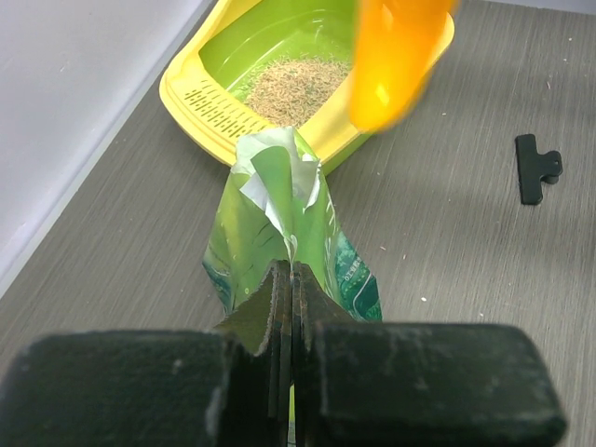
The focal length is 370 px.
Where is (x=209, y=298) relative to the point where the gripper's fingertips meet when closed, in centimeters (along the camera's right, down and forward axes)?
(-10.7, 7.1, 29.9)

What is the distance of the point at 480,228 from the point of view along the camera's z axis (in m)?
0.44

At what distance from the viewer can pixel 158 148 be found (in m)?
0.56

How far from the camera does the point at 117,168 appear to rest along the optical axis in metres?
0.55

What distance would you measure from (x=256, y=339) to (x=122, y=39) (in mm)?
658

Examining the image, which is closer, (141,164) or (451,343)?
(451,343)

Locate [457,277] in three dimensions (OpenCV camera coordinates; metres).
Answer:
(0.182, 0.060, 0.418)

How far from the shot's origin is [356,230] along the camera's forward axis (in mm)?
458

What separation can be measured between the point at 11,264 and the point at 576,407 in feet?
2.33

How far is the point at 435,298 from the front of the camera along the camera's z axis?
412 millimetres

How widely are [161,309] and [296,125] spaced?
31.0 centimetres

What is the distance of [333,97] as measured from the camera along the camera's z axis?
0.40 metres

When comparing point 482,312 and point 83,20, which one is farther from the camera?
point 83,20

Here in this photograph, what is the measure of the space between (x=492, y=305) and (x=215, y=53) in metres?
0.49

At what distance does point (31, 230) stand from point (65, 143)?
0.453ft

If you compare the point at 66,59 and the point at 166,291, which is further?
the point at 66,59

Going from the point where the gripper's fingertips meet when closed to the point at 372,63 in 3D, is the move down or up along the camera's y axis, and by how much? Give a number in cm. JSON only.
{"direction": "up", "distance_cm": 12.3}

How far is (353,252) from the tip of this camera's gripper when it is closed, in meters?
0.18

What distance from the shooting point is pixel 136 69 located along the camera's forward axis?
623 mm

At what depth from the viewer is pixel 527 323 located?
1.276 feet

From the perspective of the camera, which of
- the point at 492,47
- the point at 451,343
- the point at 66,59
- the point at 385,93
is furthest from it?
the point at 492,47

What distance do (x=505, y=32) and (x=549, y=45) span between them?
0.07m

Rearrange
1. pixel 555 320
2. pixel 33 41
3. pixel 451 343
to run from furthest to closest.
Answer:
1. pixel 33 41
2. pixel 555 320
3. pixel 451 343

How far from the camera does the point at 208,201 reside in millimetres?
505

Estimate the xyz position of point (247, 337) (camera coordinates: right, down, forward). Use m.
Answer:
(-0.011, 0.023, 0.076)

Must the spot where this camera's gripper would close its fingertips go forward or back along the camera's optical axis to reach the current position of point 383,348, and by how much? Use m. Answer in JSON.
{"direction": "back", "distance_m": 0.116}

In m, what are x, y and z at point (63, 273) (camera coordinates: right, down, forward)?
(-0.318, 0.065, 0.489)
